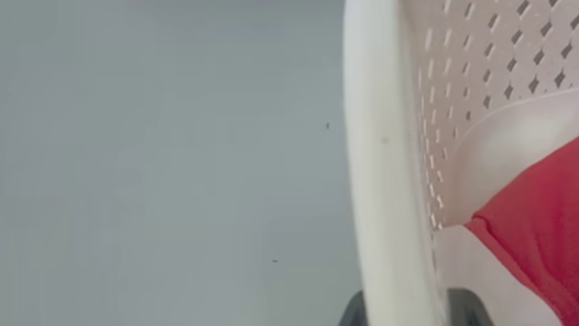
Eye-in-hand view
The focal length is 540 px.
Checking: how far is pixel (328,106) from my camera right now? No need to be exact.
Answer:
About 11 in.
Now determine: pixel (133,213) or pixel (522,50), which is farther from the camera?
Answer:
The more distant is pixel (133,213).
Calculate the distance from pixel (133,213) to pixel (399,187). No need to be exact.
Answer:
Best guess: 9 in.
Does pixel (399,187) fall at a range of less than 7 in from the camera?
Answer:
yes
Estimate how far from the lens pixel (62,213) is. No need to be exact.
Answer:
12 in.
depth from camera for pixel (317,19)
No need to be exact.
Answer:
The depth is 12 in.
